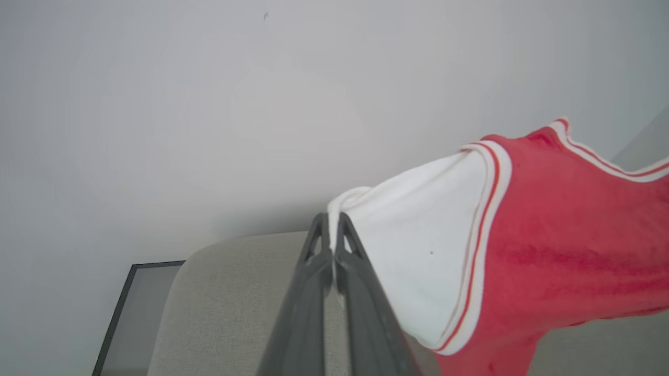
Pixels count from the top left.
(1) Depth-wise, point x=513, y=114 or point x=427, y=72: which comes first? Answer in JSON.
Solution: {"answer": "point x=427, y=72"}
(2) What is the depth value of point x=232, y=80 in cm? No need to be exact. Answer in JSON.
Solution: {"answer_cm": 36}
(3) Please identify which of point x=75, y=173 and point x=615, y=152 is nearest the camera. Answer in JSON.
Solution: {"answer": "point x=75, y=173"}
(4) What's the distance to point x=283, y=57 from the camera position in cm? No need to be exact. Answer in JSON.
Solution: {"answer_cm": 35}
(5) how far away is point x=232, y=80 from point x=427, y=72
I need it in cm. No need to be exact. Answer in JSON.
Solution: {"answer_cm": 28}
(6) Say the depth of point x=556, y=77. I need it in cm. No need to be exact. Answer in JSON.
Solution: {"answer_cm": 39}
